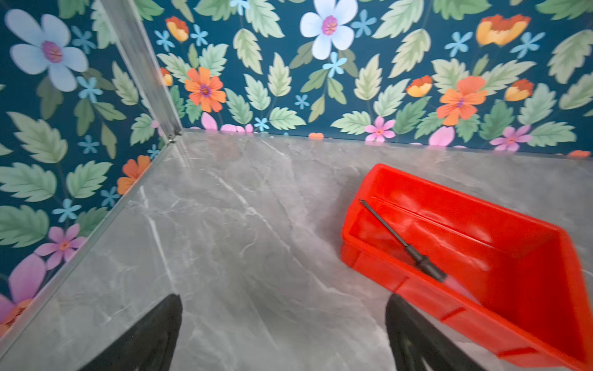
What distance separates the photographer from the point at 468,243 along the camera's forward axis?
270 mm

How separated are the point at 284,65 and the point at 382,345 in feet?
1.376

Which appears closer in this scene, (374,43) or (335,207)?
(335,207)

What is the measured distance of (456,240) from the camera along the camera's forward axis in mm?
273

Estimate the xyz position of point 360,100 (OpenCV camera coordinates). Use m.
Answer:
(0.145, -0.162, 0.413)

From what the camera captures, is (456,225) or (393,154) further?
(393,154)

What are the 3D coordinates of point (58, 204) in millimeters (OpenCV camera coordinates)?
(-339, 24, 305)

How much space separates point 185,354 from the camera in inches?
7.98

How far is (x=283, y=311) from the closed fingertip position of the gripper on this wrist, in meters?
0.152

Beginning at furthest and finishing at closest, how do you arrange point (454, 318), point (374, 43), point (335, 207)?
point (374, 43)
point (335, 207)
point (454, 318)

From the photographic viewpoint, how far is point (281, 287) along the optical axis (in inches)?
9.57

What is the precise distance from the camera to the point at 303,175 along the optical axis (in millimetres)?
373

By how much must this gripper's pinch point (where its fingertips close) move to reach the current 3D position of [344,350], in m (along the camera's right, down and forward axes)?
(0.055, 0.099, 0.106)

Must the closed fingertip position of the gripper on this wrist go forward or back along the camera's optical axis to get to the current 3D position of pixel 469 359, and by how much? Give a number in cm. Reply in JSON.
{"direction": "back", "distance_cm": 3.5}

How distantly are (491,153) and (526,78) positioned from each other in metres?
0.125

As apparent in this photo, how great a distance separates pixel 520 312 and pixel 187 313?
35.2cm

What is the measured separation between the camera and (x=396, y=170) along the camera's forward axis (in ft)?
0.930

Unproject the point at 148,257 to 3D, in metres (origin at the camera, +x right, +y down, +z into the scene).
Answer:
(-0.187, 0.089, 0.277)

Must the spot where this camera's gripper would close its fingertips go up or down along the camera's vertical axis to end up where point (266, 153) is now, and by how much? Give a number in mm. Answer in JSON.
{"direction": "up", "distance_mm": 114}

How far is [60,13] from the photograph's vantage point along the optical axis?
0.292 m

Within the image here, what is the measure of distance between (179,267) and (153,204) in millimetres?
135

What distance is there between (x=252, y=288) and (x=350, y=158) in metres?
0.278

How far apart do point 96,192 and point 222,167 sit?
8.34 inches

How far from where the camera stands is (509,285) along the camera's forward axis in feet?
0.766

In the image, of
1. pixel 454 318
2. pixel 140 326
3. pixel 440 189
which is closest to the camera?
pixel 140 326

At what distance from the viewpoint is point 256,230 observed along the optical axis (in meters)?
0.298
